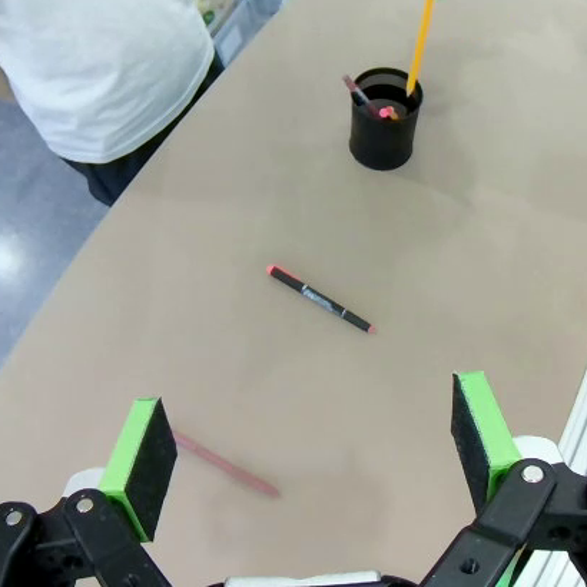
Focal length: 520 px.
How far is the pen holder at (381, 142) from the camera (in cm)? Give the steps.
Actual span ~ 12.6 cm
Opposite edges: (376, 169), (392, 69)
Span in the image = sqrt((392 - 376)**2 + (169 - 69)**2) = 101 px
Distance from the camera = focal length * actual span / span in the image = 520 * 12.6 / 101 = 64.9 cm
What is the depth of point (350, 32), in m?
0.752
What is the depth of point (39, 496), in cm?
49.2
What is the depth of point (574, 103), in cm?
68.1
